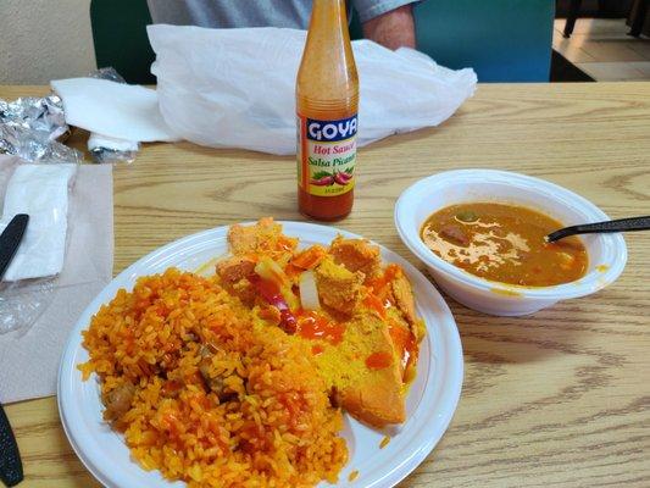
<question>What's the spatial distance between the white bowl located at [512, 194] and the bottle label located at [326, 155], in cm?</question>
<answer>The distance is about 14.1 cm.</answer>
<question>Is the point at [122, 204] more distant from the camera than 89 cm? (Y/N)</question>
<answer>N</answer>
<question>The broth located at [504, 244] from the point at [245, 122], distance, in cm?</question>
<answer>About 26.5 cm, straight-line.</answer>
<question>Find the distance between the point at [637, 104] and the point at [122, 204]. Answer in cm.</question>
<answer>The distance is about 50.5 cm.</answer>
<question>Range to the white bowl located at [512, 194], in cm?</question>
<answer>Looks like 60.4 cm.</answer>
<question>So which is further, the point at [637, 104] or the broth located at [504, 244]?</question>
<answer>Farther: the point at [637, 104]</answer>
